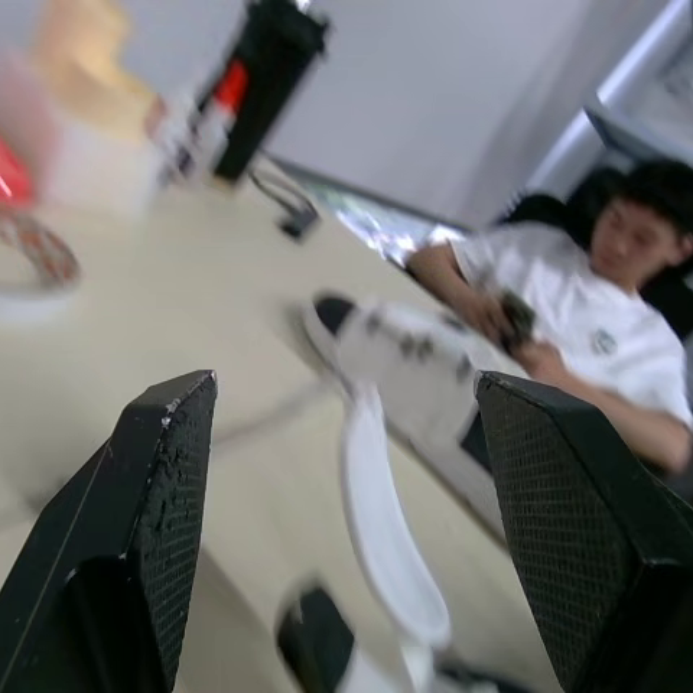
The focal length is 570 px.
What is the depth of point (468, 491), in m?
0.351
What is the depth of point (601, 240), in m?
1.124
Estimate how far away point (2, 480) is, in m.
0.192
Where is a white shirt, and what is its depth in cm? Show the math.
Location: (614, 340)
Edge pixels: (486, 234), (687, 403)
Size in the image = √((687 − 486)² + (403 − 234)²) = 263 px
True size ≈ 51.7 cm
Distance from the camera = focal length × true size / size in the image = 570 × 51.7 / 263 = 112.0 cm
